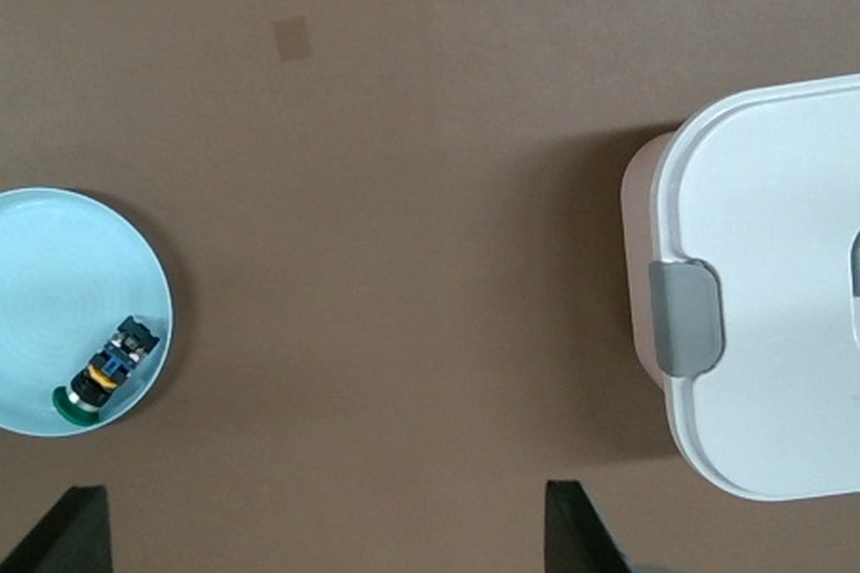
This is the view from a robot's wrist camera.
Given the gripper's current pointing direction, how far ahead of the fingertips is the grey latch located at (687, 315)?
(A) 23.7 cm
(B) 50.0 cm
(A)

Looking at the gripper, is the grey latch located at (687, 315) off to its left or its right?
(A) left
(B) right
(B)

